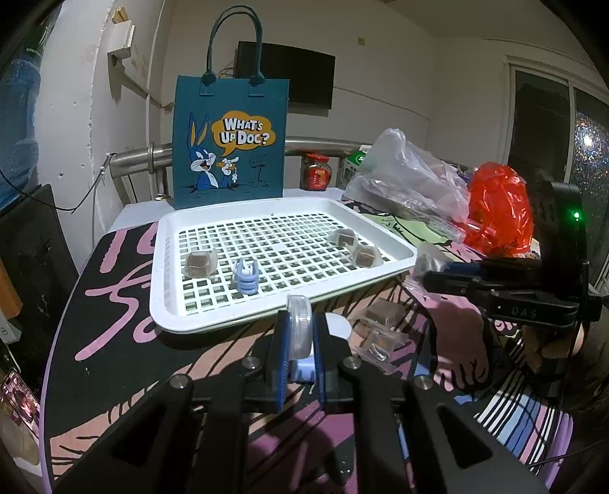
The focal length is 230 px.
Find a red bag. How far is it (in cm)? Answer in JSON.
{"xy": [499, 209], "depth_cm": 36.1}
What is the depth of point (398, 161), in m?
0.46
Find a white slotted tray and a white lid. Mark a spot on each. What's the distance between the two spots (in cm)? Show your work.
White slotted tray: pixel (213, 319), depth ≈ 16.1 cm
White lid: pixel (300, 328), depth ≈ 11.3 cm
Offset in the image plane ≈ 6.5 cm
Depth offset = 16.1 − 11.3 = 4.8 cm
Distance = √(offset in the image plane² + depth offset²) = √(6.5² + 4.8²) = 8.1 cm
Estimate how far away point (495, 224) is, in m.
0.37
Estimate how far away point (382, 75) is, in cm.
160.4
